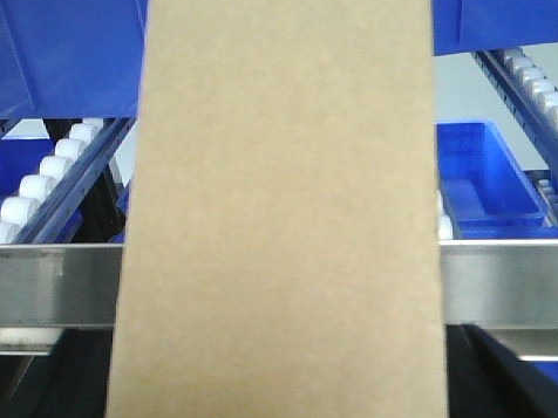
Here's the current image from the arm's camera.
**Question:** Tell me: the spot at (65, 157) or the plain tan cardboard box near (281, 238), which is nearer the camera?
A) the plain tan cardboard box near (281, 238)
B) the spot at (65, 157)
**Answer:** A

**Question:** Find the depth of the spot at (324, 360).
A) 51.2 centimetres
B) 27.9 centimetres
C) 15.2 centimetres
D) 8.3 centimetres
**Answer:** D

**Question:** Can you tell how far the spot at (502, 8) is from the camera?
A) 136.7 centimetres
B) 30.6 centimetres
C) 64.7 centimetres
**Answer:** C

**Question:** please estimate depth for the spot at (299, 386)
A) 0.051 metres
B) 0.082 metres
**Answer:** B

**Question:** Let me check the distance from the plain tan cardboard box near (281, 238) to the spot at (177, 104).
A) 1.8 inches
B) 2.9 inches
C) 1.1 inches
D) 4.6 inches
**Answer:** C

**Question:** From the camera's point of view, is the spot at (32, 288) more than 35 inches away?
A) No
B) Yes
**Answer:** A

